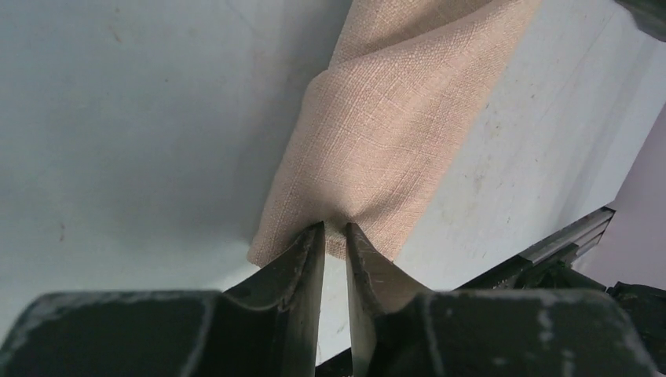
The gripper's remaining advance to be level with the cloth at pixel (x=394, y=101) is 1.9 centimetres.
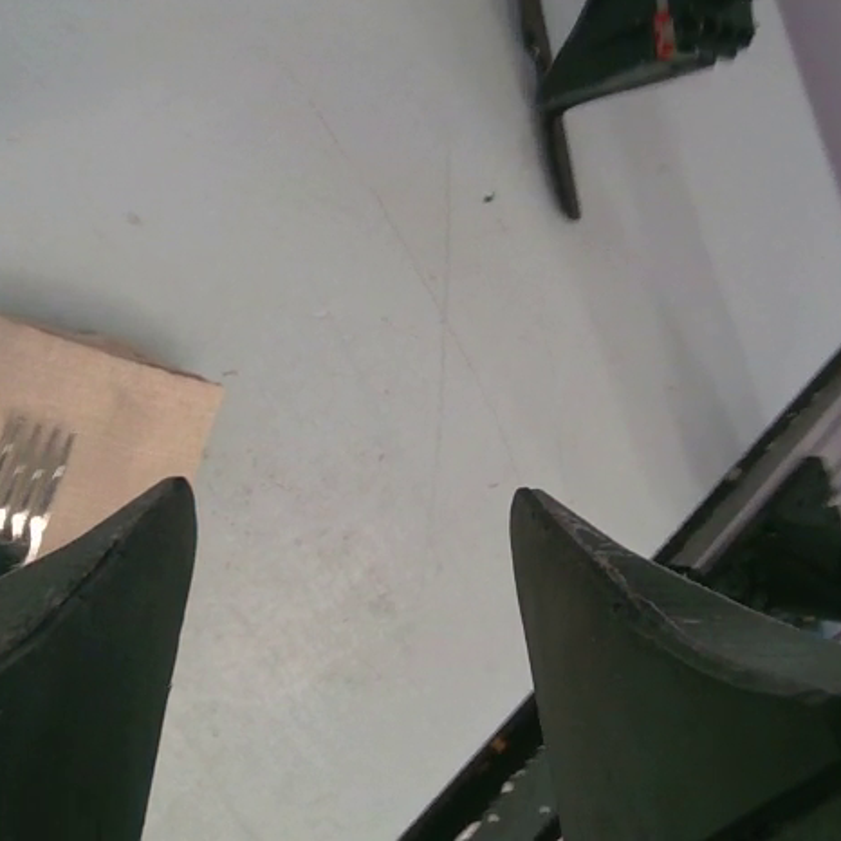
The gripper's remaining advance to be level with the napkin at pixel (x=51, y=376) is 10.5 centimetres.
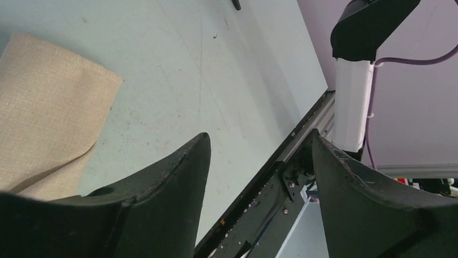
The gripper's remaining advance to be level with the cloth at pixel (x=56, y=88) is 9.3 centimetres.
